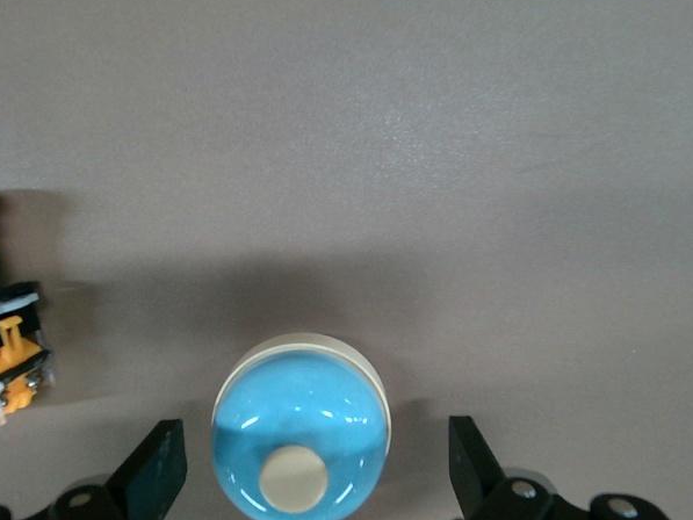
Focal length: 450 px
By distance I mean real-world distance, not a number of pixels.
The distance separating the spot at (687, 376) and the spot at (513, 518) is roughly 12 cm.
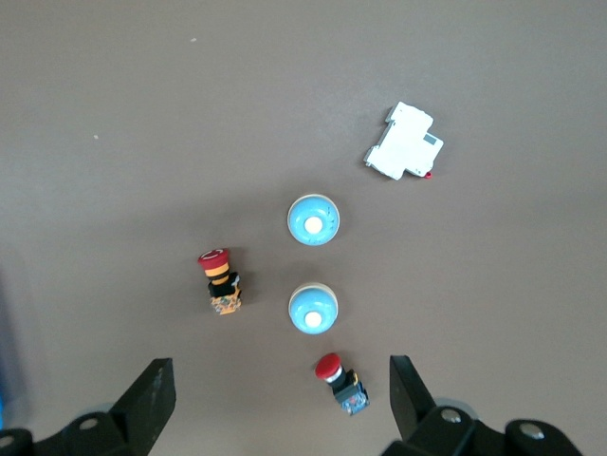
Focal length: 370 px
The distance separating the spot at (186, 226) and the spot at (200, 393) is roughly 24 cm.
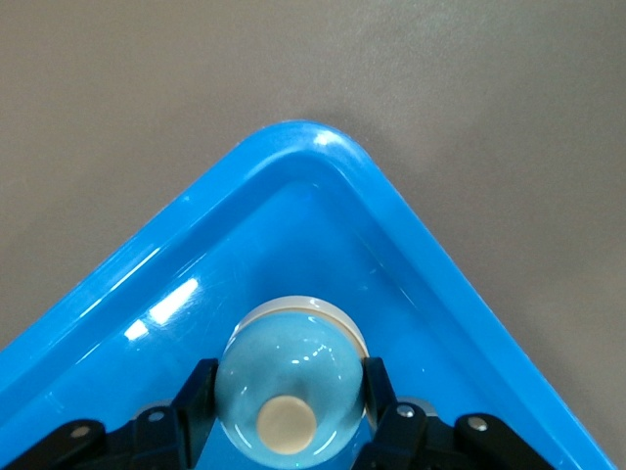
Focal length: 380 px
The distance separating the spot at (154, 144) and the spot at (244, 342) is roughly 11 cm.
